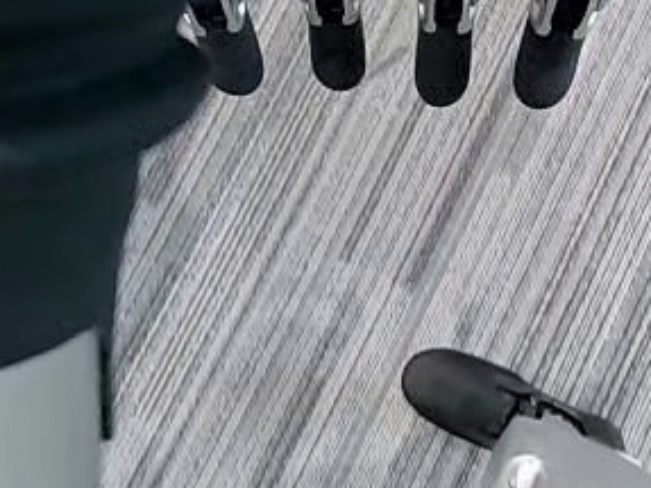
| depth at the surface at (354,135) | 649 mm |
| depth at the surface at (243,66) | 196 mm |
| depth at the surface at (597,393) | 555 mm |
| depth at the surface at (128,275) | 689 mm |
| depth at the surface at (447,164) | 621 mm |
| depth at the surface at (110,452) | 658 mm |
